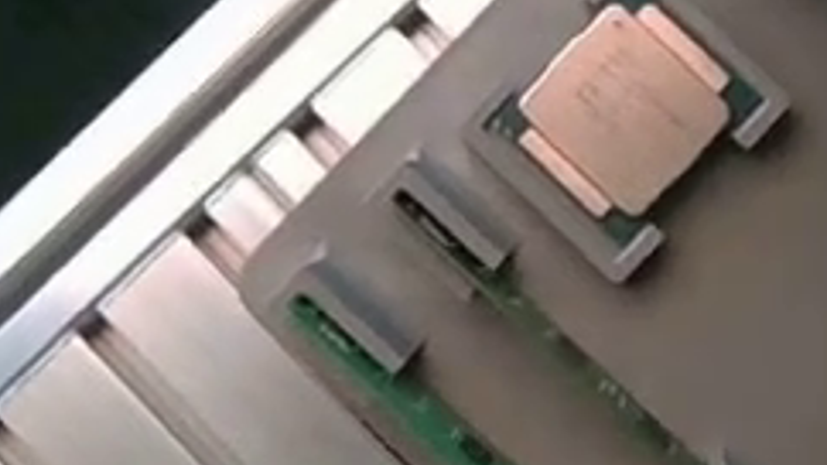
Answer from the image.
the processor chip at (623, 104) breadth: 0.048 m
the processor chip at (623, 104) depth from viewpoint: 0.340 m
